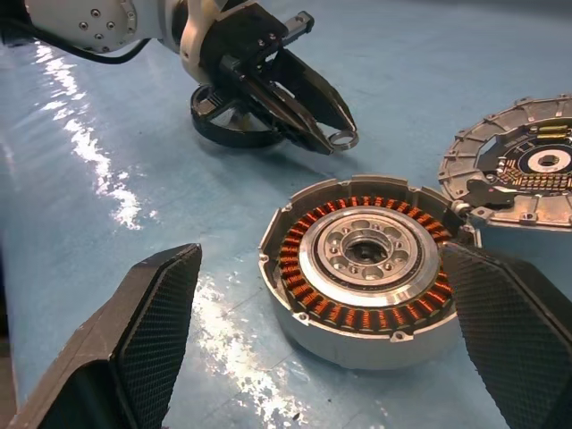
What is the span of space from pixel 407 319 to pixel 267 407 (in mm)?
67

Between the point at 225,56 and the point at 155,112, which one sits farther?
the point at 155,112

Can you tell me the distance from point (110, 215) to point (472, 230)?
22.6cm

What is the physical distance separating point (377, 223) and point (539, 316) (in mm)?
108

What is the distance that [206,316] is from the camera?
179 mm

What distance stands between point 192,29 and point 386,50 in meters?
0.25

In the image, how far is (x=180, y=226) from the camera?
23.2 cm

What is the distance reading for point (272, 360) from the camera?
6.19 inches

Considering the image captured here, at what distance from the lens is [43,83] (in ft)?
1.60

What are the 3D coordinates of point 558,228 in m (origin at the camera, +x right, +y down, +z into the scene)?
(0.109, 0.005, 0.138)

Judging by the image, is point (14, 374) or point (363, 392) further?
point (14, 374)

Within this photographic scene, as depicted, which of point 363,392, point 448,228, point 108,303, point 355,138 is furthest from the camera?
point 355,138

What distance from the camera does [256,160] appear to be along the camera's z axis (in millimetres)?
273

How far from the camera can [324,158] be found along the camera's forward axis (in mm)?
259

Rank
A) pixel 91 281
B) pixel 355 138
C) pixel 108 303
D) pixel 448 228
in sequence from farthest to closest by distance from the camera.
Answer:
1. pixel 355 138
2. pixel 91 281
3. pixel 448 228
4. pixel 108 303

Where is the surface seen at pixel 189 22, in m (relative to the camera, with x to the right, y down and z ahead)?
(-0.059, -0.122, 0.224)

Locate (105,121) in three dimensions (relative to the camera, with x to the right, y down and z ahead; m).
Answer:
(-0.185, -0.097, 0.367)

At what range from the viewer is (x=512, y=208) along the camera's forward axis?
15.4cm

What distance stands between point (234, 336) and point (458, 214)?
119 mm

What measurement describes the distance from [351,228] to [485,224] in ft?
0.19

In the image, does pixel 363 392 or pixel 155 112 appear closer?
pixel 363 392

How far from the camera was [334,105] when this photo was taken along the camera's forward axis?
0.24 metres

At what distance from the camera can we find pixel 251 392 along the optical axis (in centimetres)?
14.8
